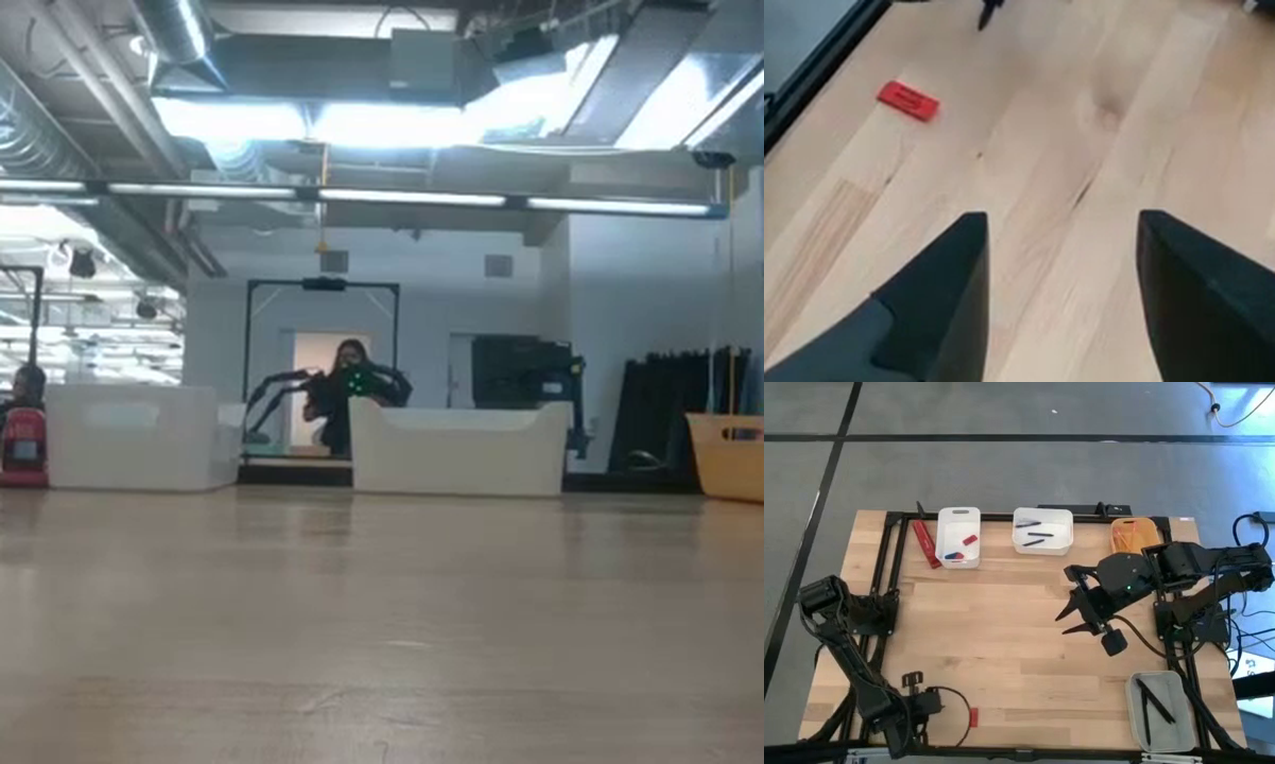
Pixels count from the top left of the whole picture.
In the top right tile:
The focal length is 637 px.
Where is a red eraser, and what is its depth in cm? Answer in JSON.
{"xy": [909, 101], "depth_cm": 53.5}
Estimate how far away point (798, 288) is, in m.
0.450
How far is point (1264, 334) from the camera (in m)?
0.069
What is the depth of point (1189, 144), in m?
0.549
